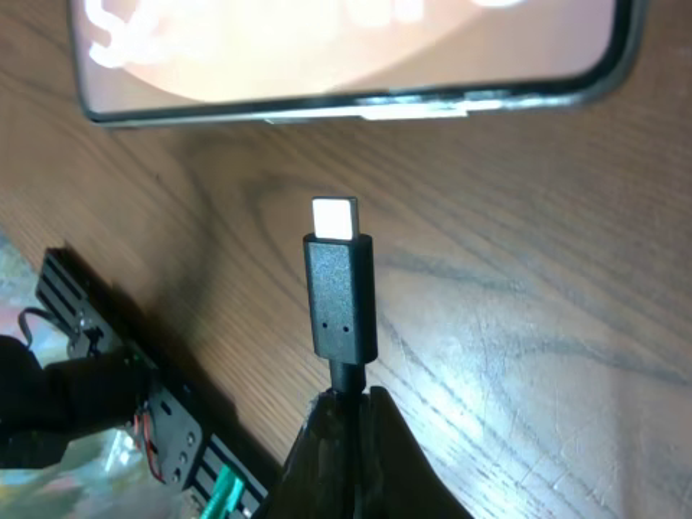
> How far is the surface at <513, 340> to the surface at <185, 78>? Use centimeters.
23.0 centimeters
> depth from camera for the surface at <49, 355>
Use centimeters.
47.2 centimeters
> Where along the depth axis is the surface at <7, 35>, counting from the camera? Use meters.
0.606 meters
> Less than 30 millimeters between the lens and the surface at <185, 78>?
No
